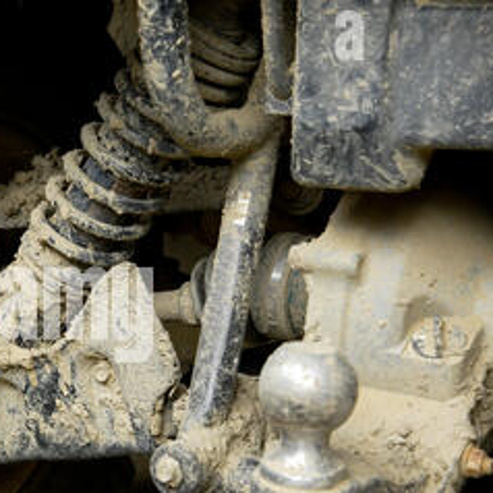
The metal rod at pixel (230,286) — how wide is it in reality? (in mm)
24mm

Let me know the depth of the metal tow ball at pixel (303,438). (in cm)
93.1cm

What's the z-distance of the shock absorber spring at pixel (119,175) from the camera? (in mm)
1078mm

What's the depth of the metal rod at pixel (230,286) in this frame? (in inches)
40.4in

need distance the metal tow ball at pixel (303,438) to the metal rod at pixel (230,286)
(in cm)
12.8cm

